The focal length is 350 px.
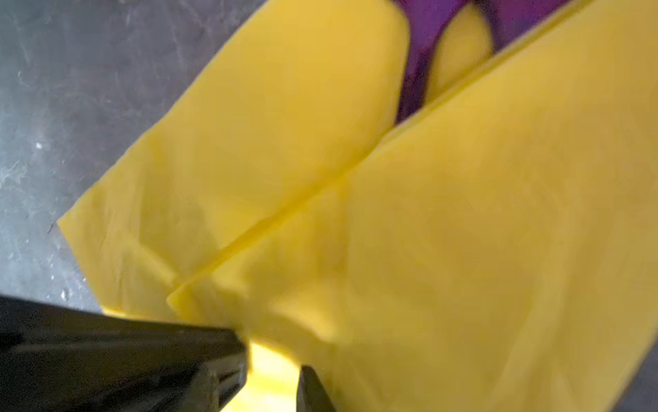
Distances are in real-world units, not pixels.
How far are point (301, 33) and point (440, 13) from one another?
0.029 m

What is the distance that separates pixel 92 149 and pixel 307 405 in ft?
0.355

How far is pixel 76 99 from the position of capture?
0.110 m

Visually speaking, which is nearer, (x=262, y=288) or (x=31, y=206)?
(x=262, y=288)

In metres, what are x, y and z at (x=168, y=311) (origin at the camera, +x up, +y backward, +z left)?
(-0.036, -0.117, 0.058)

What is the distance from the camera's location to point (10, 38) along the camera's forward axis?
0.113 meters

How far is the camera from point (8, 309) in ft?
0.232

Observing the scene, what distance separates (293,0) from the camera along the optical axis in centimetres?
7.7

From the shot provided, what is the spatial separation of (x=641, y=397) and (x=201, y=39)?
0.120 m

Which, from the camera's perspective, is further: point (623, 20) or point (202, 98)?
point (202, 98)

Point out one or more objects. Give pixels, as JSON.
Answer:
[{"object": "napkin", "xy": [468, 246]}]

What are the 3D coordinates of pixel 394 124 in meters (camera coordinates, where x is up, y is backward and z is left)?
(0.016, -0.078, -0.013)

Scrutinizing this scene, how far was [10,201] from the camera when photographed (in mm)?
143

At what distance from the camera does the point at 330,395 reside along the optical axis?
0.095 metres

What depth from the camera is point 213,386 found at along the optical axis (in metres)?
0.084

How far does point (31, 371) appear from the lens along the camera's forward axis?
61 mm

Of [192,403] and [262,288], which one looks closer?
[192,403]

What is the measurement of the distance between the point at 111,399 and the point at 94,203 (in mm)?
74
